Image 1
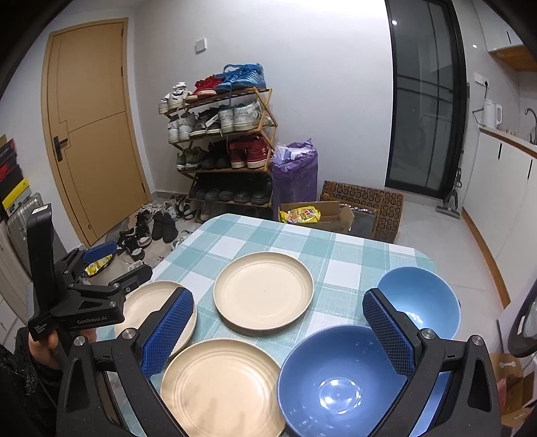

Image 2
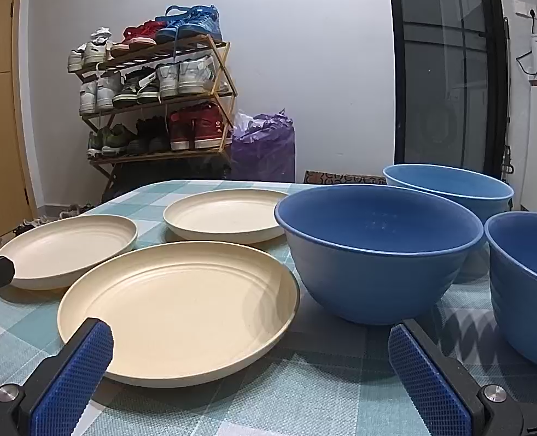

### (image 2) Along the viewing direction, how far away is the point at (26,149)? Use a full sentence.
The z-distance from the camera to the point at (26,149) is 177.3 centimetres.

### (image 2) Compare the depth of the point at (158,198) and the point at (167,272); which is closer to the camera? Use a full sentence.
Between the point at (158,198) and the point at (167,272), the one more in the foreground is the point at (167,272).

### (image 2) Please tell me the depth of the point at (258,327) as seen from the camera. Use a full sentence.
The depth of the point at (258,327) is 23.5 centimetres.

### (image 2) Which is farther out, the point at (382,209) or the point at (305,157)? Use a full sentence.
Comparing how far the point at (382,209) and the point at (305,157) are from the camera, the farther is the point at (305,157).

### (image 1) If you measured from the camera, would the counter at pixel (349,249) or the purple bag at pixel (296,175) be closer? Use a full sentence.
When the counter at pixel (349,249) and the purple bag at pixel (296,175) are compared by distance to the camera, the closer is the counter.

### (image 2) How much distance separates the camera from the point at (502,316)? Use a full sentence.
The distance between the lens and the point at (502,316) is 19.2 centimetres.

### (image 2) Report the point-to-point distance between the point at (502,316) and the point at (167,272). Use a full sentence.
Taking depth into account, the point at (502,316) and the point at (167,272) are 29.7 centimetres apart.

